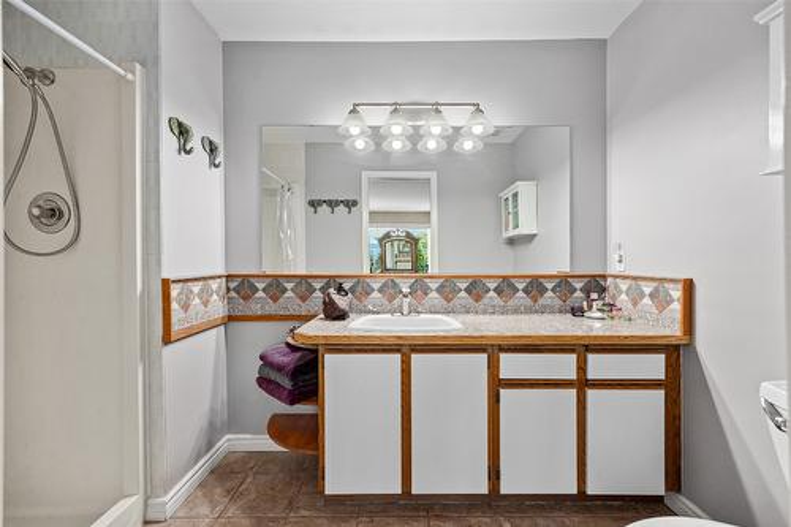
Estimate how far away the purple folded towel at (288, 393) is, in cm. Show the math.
Edges: (258, 387), (317, 397)
Real size ≈ 29.4 cm
Size in pixels = √((317 - 258)² + (397 - 387)²) = 60 px
Focal length ≈ 480 px
Depth = focal length · real size / size in pixels = 480 · 29.4 / 60 = 235.2 cm
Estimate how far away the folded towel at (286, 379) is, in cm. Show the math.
Edges: (257, 374), (317, 379)
Real size ≈ 29.8 cm
Size in pixels = √((317 - 257)² + (379 - 374)²) = 60 px
Depth = focal length · real size / size in pixels = 480 · 29.8 / 60 = 238.4 cm
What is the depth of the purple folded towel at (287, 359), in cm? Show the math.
Edges: (265, 349), (316, 362)
Real size ≈ 26.2 cm
Size in pixels = √((316 - 265)² + (362 - 349)²) = 53 px
Depth = focal length · real size / size in pixels = 480 · 26.2 / 53 = 237.3 cm
